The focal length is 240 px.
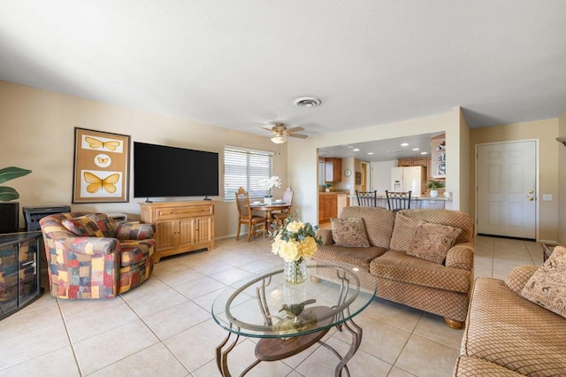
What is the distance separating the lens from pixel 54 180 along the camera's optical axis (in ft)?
10.5

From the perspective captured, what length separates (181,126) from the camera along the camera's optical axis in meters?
4.45

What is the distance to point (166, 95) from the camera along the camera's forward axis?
330cm

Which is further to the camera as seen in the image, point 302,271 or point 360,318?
point 360,318

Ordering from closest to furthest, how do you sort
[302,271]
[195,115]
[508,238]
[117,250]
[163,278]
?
[302,271] → [117,250] → [163,278] → [195,115] → [508,238]

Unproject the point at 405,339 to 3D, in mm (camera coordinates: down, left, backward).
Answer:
(1142, -928, -1809)

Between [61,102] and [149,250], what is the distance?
240 cm

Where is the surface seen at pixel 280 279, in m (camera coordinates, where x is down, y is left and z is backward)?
(0.72, 0.02, -1.90)

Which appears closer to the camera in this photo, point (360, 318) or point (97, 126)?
point (360, 318)

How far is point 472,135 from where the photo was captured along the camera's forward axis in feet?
17.4

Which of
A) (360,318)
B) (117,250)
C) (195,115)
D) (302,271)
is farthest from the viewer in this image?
(195,115)

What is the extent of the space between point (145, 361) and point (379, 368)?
1.54 m

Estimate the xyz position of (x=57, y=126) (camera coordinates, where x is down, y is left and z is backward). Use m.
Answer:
(-0.83, 3.04, -3.22)

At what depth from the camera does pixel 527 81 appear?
2.88m

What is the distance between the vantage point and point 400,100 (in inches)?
137

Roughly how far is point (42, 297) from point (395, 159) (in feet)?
29.8

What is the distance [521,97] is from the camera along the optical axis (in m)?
3.39

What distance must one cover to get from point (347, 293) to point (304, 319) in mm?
451

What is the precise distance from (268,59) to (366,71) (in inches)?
42.9

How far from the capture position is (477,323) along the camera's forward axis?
4.09 ft

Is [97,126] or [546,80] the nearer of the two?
[546,80]

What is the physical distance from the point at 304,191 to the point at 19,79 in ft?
16.7

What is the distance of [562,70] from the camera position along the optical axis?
8.48ft
